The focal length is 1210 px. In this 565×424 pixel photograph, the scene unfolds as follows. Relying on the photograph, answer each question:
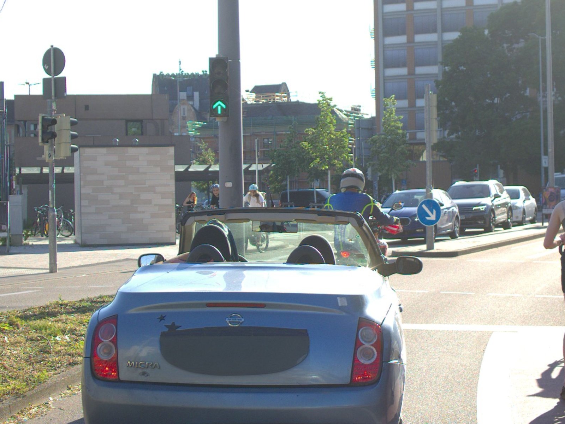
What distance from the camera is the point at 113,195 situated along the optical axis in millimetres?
34456

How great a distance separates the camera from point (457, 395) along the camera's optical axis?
903cm

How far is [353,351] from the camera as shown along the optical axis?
5769mm

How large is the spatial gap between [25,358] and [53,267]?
1589 centimetres

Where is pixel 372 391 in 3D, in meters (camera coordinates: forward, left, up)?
(5.77, -0.43, -0.85)

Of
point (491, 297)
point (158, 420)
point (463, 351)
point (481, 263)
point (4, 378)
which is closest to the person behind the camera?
point (158, 420)

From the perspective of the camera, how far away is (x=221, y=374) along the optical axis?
19.4ft

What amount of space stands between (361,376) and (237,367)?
592mm

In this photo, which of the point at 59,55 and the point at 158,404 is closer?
the point at 158,404

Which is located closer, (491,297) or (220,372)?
(220,372)

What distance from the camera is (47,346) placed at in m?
10.7

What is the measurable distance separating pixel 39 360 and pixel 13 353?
26 centimetres

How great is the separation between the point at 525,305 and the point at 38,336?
7222mm

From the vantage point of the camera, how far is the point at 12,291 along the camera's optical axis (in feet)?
64.6

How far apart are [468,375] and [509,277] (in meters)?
10.5

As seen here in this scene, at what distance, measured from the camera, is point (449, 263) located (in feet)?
78.6

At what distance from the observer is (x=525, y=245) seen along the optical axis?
3036 cm

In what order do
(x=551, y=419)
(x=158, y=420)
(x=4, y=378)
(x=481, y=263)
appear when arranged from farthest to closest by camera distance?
1. (x=481, y=263)
2. (x=4, y=378)
3. (x=551, y=419)
4. (x=158, y=420)

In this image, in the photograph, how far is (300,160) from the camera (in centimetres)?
7191

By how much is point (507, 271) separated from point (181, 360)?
17.0 meters

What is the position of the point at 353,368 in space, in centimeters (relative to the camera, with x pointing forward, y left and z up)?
(574, -34, -74)

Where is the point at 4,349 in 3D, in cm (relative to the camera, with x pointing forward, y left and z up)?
(1046, 240, -118)

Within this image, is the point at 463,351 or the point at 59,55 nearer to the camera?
the point at 463,351
